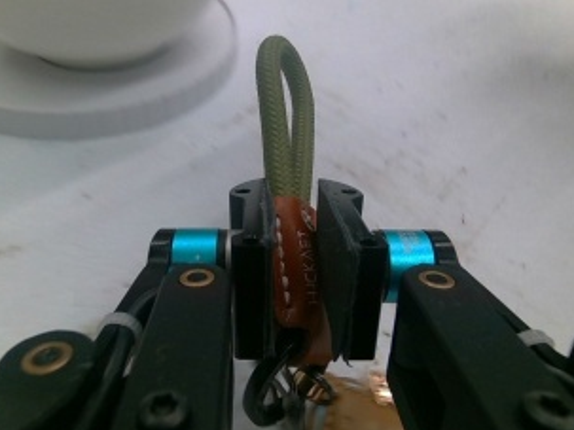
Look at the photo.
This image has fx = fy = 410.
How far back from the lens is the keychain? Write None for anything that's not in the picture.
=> 9.7 centimetres.
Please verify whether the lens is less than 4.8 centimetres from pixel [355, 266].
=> No.
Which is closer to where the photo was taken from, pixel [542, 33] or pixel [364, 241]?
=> Pixel [364, 241] is closest.
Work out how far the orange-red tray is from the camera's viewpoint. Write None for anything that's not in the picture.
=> None
